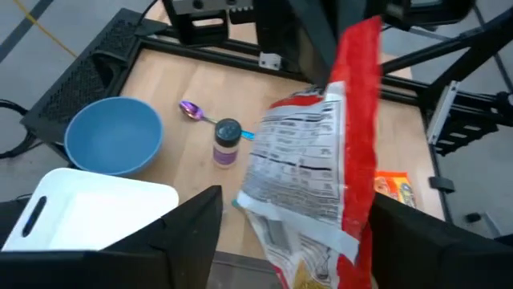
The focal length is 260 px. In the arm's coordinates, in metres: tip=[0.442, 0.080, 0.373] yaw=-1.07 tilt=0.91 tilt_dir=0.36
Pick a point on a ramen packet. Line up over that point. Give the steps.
Ramen packet: pixel (321, 168)
Where the gripper would land: (282, 192)
Error right in the picture ≈ 0.008 m
Error up in the picture ≈ 0.000 m
Picture right, in the arm's axes = (cos(yaw), sin(yaw)) = (cos(-1.07), sin(-1.07)) = (0.480, -0.877)
Picture up, in the arm's axes = (-sin(yaw), cos(yaw)) = (0.877, 0.480)
Move = error right × picture right + error up × picture up = 0.008 × (0.480, -0.877) + 0.000 × (0.877, 0.480) = (0.004, -0.007) m
New position = tip + move = (0.442, 0.080) + (0.004, -0.007) = (0.446, 0.073) m
Distance to move = √(0.004² + (-0.007)²) = 0.008 m
Lined up to begin with (within 0.02 m)? 0.008 < 0.02, so yes
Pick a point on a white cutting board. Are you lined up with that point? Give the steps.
White cutting board: pixel (88, 209)
Where the gripper would land: (282, 192)
Error right in the picture ≈ -0.233 m
Error up in the picture ≈ 0.093 m, after correcting for the viewing angle (in raw pixels, the point is below the landing spot)
Picture right, in the arm's axes = (cos(yaw), sin(yaw)) = (cos(-1.07), sin(-1.07)) = (0.480, -0.877)
Picture up, in the arm's axes = (-sin(yaw), cos(yaw)) = (0.877, 0.480)
Move = error right × picture right + error up × picture up = -0.233 × (0.480, -0.877) + 0.093 × (0.877, 0.480) = (-0.030, 0.249) m
New position = tip + move = (0.442, 0.080) + (-0.030, 0.249) = (0.412, 0.329) m
Distance to move = √((-0.030)² + 0.249²) = 0.251 m
Lined up (within 0.02 m)? 0.251 ≥ 0.02, so no
